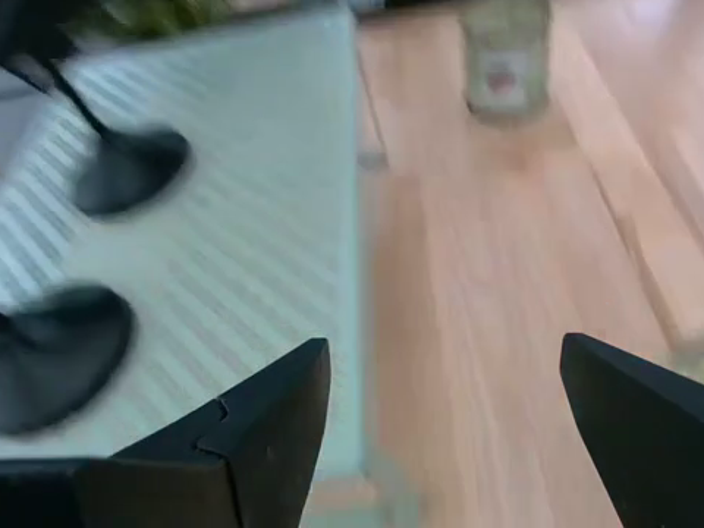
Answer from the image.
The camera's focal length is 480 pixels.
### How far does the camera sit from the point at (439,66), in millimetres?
~513 millimetres.

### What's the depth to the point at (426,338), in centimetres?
~32.8 centimetres.

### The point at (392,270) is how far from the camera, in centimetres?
~36.9 centimetres.

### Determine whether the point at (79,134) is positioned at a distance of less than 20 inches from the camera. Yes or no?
Yes.

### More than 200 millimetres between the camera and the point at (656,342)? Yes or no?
Yes.

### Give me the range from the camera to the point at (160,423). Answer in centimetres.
~18.3 centimetres.

